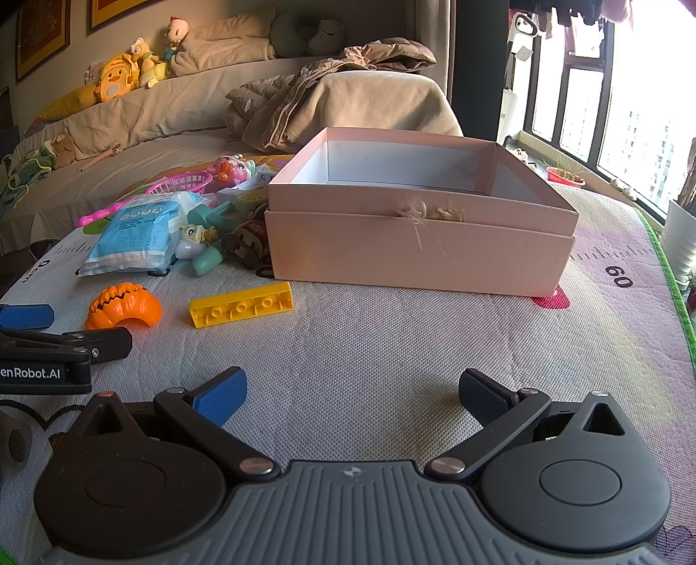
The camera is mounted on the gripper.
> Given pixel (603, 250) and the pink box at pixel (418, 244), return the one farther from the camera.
Pixel (603, 250).
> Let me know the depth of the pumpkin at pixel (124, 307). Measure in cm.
16.1cm.
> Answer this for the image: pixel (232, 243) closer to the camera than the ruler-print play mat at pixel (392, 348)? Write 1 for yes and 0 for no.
0
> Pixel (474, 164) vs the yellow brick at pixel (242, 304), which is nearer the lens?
The yellow brick at pixel (242, 304).
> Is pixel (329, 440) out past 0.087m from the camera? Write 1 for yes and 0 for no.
1
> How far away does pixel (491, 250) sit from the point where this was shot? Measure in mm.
184mm.
